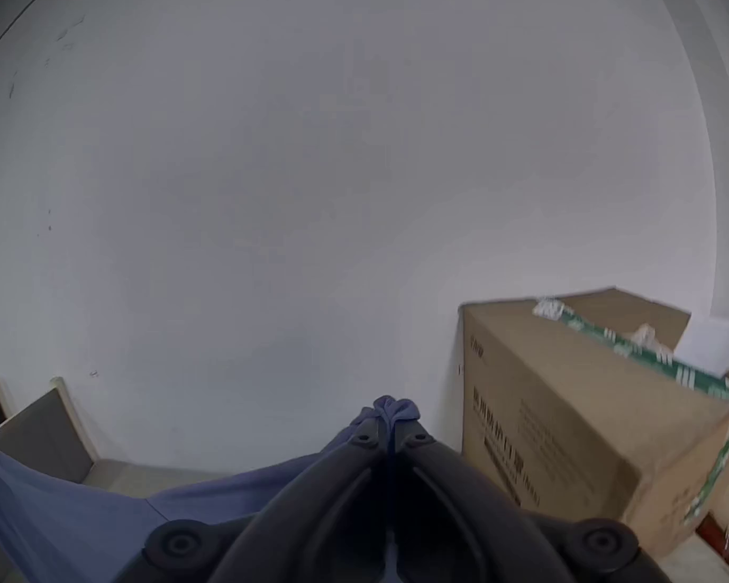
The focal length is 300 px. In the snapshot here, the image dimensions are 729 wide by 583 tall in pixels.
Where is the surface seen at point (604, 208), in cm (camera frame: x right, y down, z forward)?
(73.4, -26.3, 70.4)

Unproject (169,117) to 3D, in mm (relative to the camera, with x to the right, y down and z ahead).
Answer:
(-549, -481, 633)

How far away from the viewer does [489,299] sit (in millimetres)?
756

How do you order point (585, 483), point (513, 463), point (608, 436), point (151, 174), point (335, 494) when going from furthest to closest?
point (151, 174), point (513, 463), point (585, 483), point (608, 436), point (335, 494)

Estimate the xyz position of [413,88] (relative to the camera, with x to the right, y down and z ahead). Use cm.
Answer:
(11.4, -51.1, 63.8)

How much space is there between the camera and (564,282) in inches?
29.56

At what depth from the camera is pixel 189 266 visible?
0.720 meters

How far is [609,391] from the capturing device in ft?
0.937

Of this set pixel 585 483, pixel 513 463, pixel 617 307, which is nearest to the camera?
pixel 585 483

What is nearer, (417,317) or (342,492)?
(342,492)

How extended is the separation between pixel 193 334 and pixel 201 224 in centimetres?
30.2

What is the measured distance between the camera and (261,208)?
698 mm

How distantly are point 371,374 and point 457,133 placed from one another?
67.1 cm

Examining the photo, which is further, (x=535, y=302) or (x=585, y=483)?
(x=535, y=302)

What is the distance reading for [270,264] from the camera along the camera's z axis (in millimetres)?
726

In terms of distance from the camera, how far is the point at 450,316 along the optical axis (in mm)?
763

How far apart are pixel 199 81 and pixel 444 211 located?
762 mm

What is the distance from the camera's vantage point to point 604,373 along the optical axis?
32.5 cm

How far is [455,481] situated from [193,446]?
3.559 ft

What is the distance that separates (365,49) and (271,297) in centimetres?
68.8

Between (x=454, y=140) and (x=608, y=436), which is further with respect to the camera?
(x=454, y=140)

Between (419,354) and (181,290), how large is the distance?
67.5cm

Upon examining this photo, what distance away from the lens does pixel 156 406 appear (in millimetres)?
801
